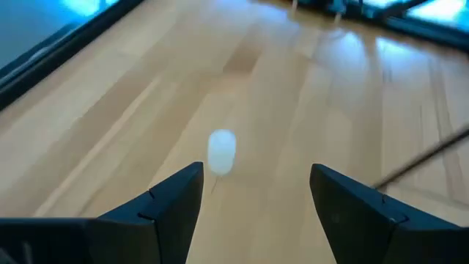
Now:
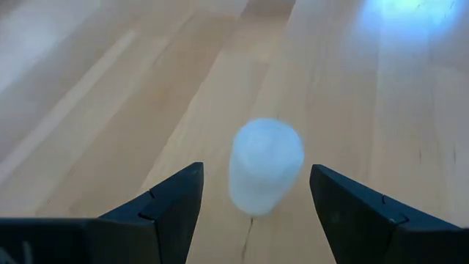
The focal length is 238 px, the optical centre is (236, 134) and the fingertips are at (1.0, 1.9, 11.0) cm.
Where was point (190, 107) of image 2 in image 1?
[188, 125]
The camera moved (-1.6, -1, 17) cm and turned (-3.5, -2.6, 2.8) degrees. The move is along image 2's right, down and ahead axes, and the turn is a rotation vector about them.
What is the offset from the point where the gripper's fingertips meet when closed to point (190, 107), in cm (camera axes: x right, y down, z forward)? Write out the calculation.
In image 1: (188, 125)
Lens distortion: small
Without the rotation = (188, 125) rotated by (3.5, 2.6, -2.8) degrees = (198, 113)
Shift in x = 198 - 190 = 8 px, too small to triangulate
Estimated depth ≈ 18.5 cm
Right of the camera = (x - centre x) × depth / focal length = (190 - 236) × 18.5 / 238 = -3.6 cm
Down from the camera = (y - centre y) × depth / focal length = (107 - 134) × 18.5 / 238 = -2.1 cm
Offset = (right, down, depth) - fingertips = (-3.6, -2.1, 18.5) - (1.0, 1.9, 11.0) = (-4.6, -4.0, 7.5) cm
Between the fingers? no
